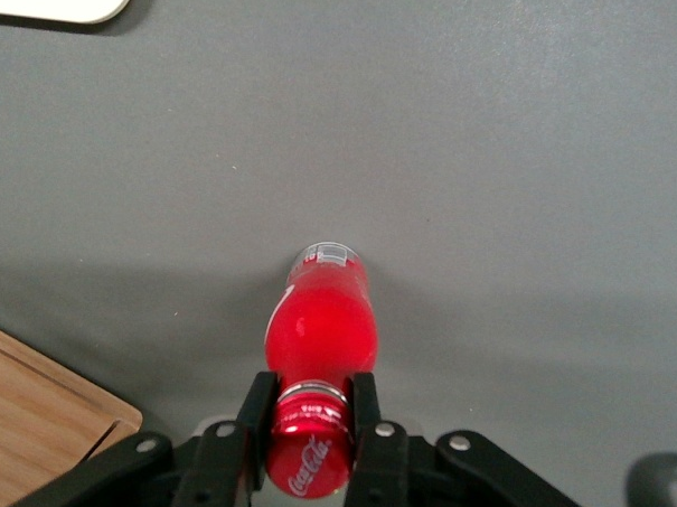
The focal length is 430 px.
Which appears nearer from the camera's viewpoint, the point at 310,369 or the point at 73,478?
the point at 73,478

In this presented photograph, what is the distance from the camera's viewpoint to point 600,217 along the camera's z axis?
0.970 feet

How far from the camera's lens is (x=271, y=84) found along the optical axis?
10.77 inches

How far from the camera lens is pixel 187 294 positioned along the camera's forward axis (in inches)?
12.01

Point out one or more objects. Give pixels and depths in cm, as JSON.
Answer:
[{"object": "coke bottle", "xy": [321, 328], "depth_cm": 16.0}]

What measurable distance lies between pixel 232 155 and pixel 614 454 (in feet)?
1.21

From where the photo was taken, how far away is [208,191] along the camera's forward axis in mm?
289

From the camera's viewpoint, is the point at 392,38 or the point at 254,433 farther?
the point at 392,38

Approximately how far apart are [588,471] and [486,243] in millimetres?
210

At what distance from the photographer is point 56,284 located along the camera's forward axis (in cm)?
30.2

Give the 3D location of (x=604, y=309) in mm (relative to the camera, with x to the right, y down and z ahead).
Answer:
(193, 41, 311)

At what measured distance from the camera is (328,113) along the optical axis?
278 mm

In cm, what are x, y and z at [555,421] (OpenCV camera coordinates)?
(16.7, 12.9, 33.2)

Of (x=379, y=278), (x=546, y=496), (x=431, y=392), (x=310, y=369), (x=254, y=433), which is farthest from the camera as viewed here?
(x=431, y=392)

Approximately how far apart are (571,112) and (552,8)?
2.56 inches

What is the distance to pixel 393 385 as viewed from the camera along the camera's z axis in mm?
323

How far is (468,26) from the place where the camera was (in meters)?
0.27

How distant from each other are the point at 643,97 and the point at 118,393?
42.2 cm
